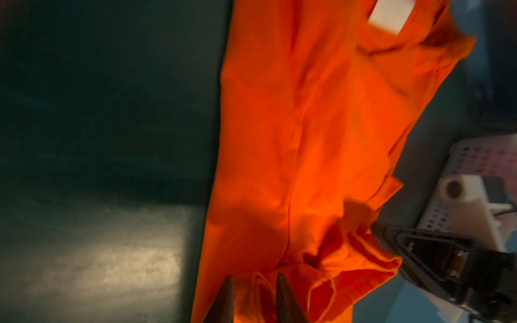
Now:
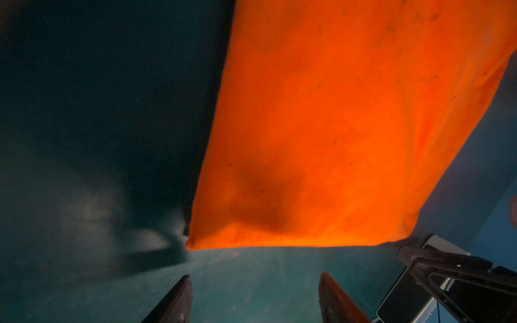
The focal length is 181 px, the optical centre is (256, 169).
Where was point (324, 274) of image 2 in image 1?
moved
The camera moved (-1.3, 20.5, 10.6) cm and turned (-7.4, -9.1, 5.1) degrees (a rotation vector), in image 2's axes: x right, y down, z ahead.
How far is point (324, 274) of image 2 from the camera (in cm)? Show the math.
In image 1: it moved, so can't triangulate
Depth by eye ≈ 9.0 cm
